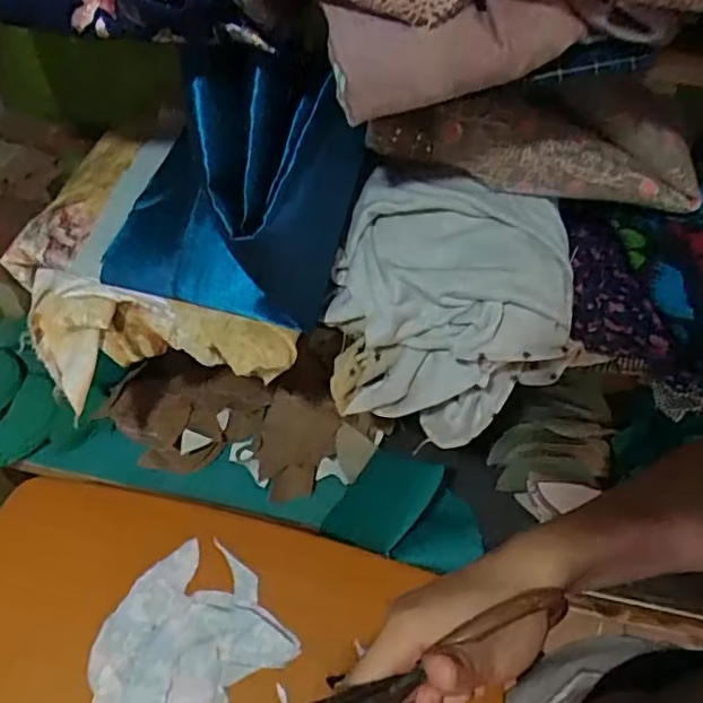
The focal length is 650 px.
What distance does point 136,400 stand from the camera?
29.90 inches

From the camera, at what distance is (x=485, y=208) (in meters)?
0.488

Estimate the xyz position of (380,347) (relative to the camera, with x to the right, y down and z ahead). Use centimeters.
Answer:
(2.3, -0.3, 51.1)

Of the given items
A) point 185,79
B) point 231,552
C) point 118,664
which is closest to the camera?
point 185,79

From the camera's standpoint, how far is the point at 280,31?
0.390 metres

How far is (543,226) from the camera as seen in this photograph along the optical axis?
0.496m

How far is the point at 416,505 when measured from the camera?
2.014ft

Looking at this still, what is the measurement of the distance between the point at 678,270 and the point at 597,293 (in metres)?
0.059

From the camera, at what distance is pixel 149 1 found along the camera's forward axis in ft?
1.190

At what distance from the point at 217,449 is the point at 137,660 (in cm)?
26.4

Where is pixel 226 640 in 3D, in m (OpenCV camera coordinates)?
(-0.101, 0.233, 0.524)

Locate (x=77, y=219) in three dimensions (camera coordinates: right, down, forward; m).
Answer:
(-0.225, -0.108, 0.532)

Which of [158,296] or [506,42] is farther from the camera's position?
[158,296]

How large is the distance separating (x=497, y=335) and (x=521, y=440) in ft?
0.911

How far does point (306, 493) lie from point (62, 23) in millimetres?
506

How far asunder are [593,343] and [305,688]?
35.3 cm

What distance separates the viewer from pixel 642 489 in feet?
1.192

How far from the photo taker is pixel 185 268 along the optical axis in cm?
50.6

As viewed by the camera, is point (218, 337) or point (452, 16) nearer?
point (452, 16)

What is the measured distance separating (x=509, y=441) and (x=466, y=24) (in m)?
0.461

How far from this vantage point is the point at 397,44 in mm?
353

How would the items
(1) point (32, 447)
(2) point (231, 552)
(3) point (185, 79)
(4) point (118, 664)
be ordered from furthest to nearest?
(1) point (32, 447) → (2) point (231, 552) → (4) point (118, 664) → (3) point (185, 79)

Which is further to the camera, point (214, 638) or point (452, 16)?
point (214, 638)
